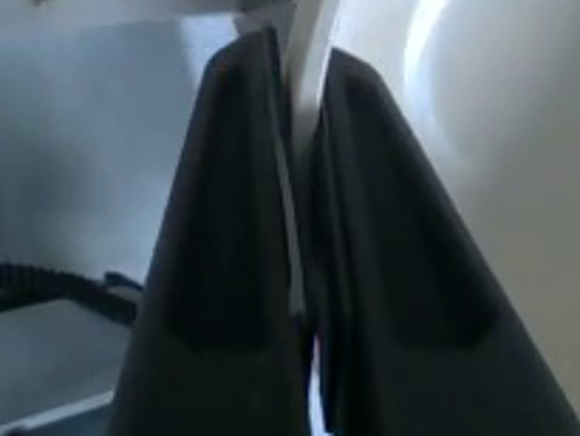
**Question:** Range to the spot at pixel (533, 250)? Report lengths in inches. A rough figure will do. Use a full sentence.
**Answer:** Measured from the camera, the spot at pixel (533, 250) is 7 inches away.

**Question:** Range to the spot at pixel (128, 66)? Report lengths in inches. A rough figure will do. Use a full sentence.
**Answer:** Measured from the camera, the spot at pixel (128, 66) is 39 inches away.

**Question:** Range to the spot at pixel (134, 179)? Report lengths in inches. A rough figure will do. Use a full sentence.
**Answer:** Measured from the camera, the spot at pixel (134, 179) is 40 inches away.

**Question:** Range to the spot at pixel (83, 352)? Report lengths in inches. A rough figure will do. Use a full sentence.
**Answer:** Measured from the camera, the spot at pixel (83, 352) is 34 inches away.

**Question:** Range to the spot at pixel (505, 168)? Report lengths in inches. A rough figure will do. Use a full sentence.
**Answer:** Measured from the camera, the spot at pixel (505, 168) is 7 inches away.

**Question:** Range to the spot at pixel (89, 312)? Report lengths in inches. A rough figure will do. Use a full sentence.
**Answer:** Measured from the camera, the spot at pixel (89, 312) is 34 inches away.

